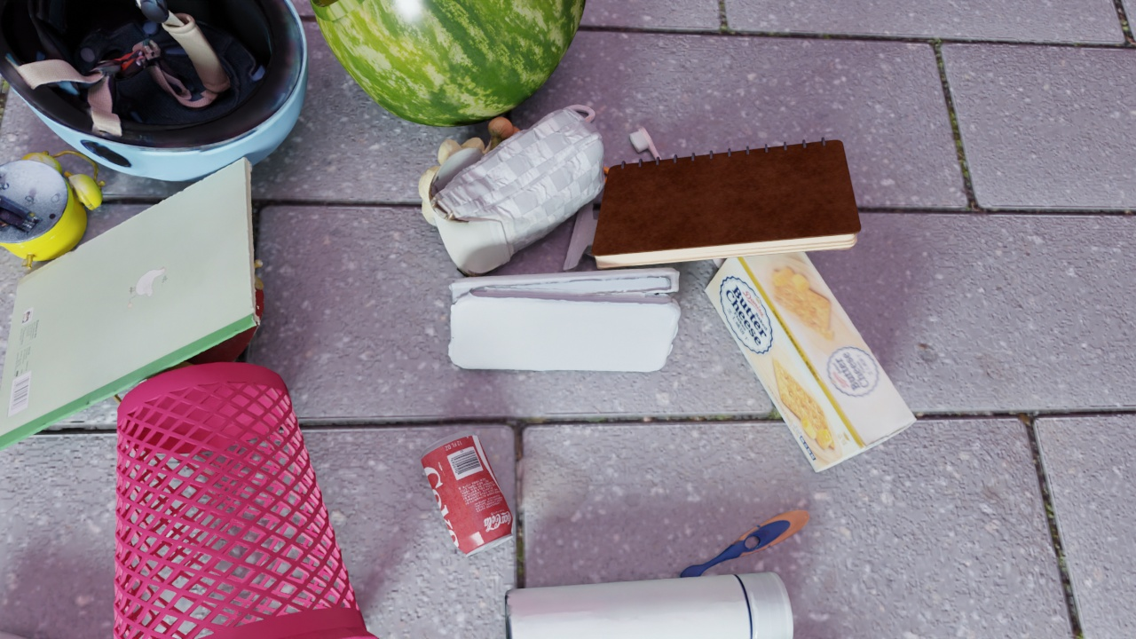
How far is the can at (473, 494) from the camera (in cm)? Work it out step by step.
Endpoints: (441, 441), (488, 549)
Physical size ≈ 10.0 cm
Size in pixels = √((488 − 441)² + (549 − 441)²) = 118 px
Focal length ≈ 810 px
Depth = focal length × physical size / size in pixels = 810 × 10.0 / 118 = 68.6 cm
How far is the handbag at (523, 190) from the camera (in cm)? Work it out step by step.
Endpoints: (426, 220), (594, 112)
Physical size ≈ 18.8 cm
Size in pixels = √((594 − 426)² + (220 − 112)²) = 200 px
Depth = focal length × physical size / size in pixels = 810 × 18.8 / 200 = 76.1 cm
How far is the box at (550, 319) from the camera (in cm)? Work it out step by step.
Endpoints: (449, 319), (678, 319)
Physical size ≈ 20.8 cm
Size in pixels = 678 − 449 = 229 px
Depth = focal length × physical size / size in pixels = 810 × 20.8 / 229 = 73.6 cm
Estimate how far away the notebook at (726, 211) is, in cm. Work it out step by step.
Endpoints: (597, 218), (855, 196)
Physical size ≈ 23.9 cm
Size in pixels = √((855 − 597)² + (218 − 196)²) = 259 px
Depth = focal length × physical size / size in pixels = 810 × 23.9 / 259 = 74.7 cm
